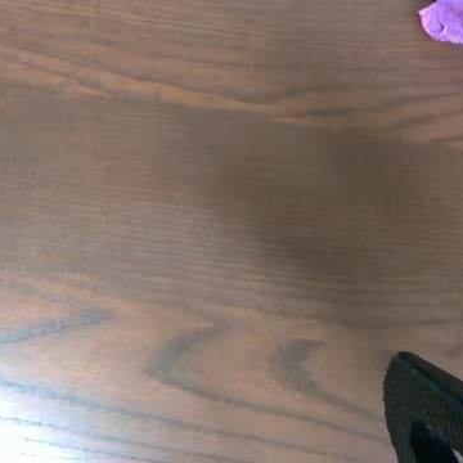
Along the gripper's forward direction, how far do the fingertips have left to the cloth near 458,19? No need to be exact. 35 cm
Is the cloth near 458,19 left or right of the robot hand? Right
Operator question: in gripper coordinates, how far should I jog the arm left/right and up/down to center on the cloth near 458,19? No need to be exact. 25 cm to the right, 9 cm up
